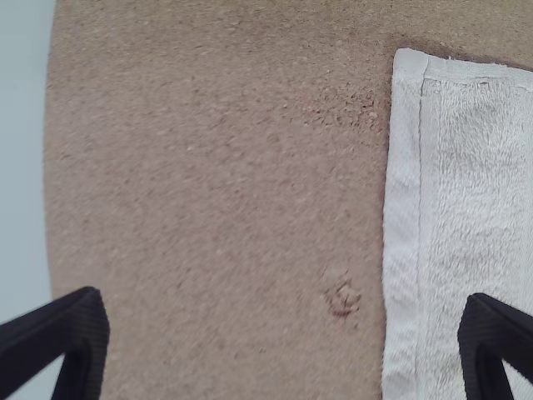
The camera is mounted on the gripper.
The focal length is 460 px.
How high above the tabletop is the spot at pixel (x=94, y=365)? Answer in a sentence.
It's 8.0 centimetres up.
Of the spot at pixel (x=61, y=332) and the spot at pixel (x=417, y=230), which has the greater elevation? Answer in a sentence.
The spot at pixel (x=61, y=332) is higher.
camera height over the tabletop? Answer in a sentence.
It's 17.1 centimetres up.
